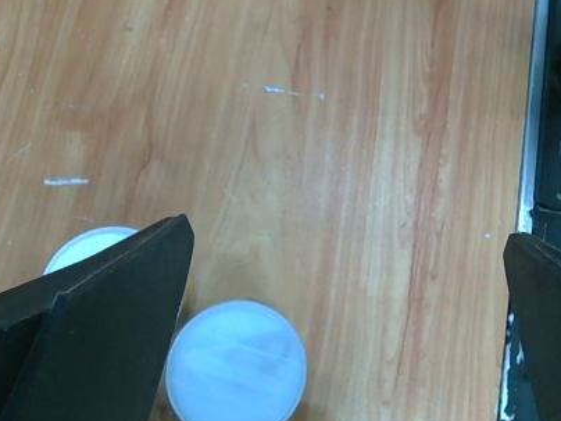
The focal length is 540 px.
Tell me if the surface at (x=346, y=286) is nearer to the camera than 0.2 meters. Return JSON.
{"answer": false}

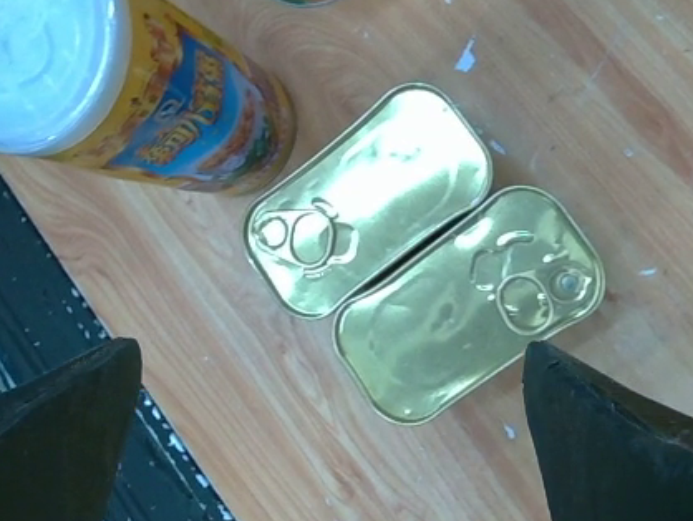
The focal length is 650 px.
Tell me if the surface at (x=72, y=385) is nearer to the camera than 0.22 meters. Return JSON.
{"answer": true}

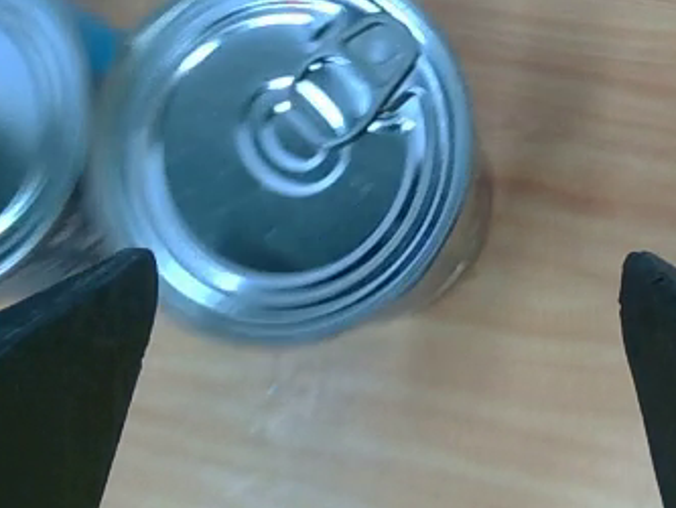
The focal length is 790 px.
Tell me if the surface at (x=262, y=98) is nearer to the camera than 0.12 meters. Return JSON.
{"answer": false}

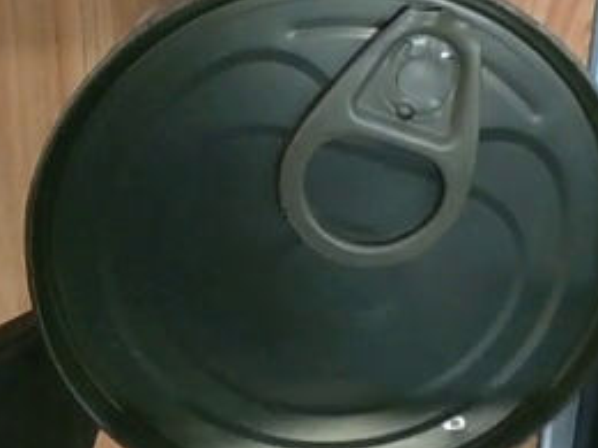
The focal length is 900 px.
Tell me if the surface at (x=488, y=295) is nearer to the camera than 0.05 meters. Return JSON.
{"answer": false}

